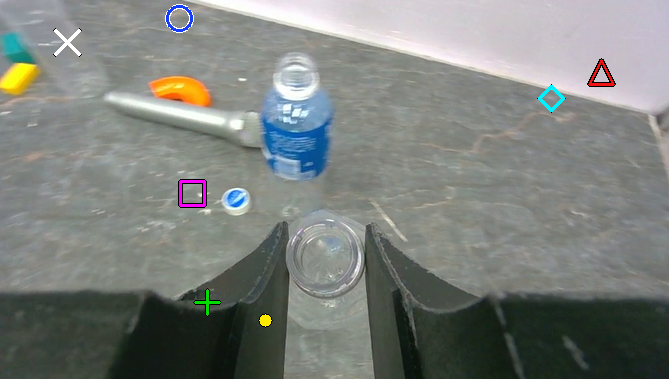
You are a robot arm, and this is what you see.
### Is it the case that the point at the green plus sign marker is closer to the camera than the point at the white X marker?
Yes.

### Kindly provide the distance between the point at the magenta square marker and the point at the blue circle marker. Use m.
0.354 m.

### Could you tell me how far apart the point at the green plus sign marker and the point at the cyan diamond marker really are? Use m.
0.632 m.

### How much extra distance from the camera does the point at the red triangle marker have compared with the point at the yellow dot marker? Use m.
0.451 m.

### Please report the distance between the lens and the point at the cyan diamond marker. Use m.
0.544 m.

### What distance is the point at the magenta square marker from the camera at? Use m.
0.422 m.

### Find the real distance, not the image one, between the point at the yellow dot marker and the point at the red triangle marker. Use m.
0.669 m.

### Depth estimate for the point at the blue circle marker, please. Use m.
0.585 m.

